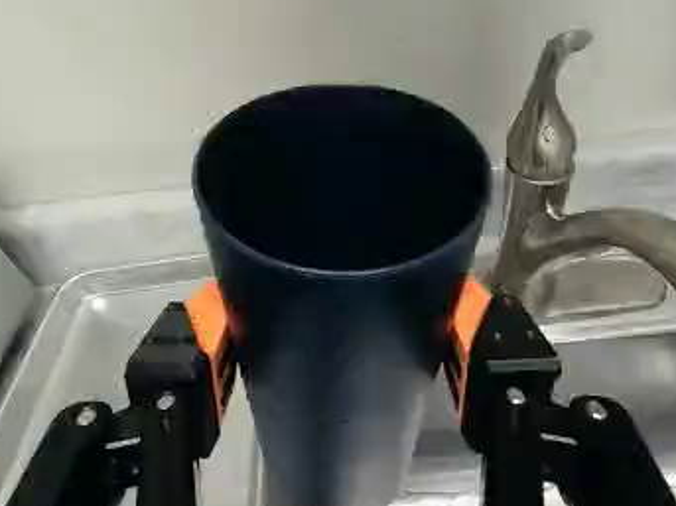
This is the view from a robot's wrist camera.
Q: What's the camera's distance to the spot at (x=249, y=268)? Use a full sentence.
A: Along the camera's viewing axis, the spot at (x=249, y=268) is 96 mm out.
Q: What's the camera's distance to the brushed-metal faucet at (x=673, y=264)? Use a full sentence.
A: Along the camera's viewing axis, the brushed-metal faucet at (x=673, y=264) is 224 mm out.
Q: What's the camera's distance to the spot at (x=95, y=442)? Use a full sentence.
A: Along the camera's viewing axis, the spot at (x=95, y=442) is 121 mm out.
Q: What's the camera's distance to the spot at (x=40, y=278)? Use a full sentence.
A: Along the camera's viewing axis, the spot at (x=40, y=278) is 521 mm out.
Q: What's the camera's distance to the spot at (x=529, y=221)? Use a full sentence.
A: Along the camera's viewing axis, the spot at (x=529, y=221) is 360 mm out.
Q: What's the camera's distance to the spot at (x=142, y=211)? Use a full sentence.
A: Along the camera's viewing axis, the spot at (x=142, y=211) is 475 mm out.
